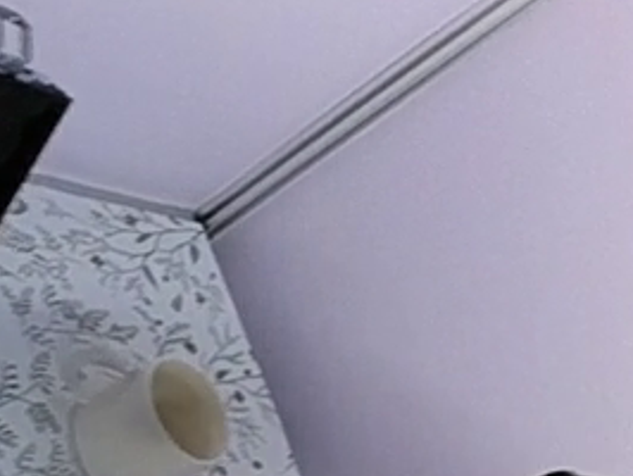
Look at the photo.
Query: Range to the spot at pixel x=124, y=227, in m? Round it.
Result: about 0.81 meters
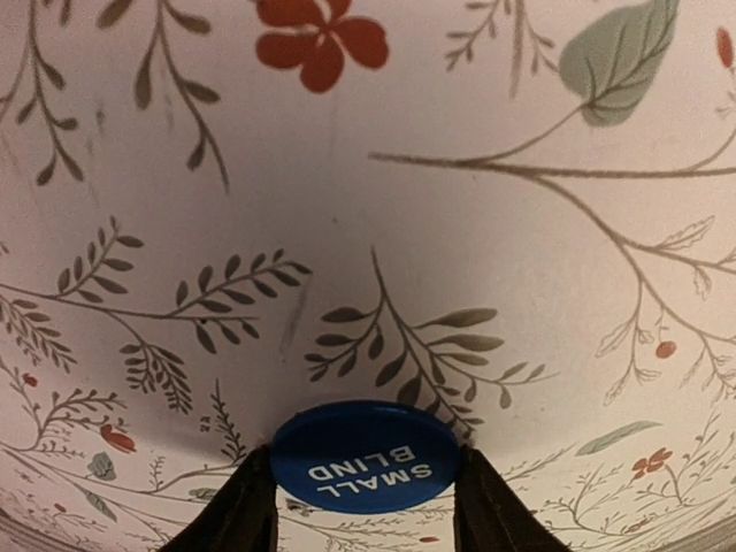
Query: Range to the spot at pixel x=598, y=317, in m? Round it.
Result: about 0.07 meters
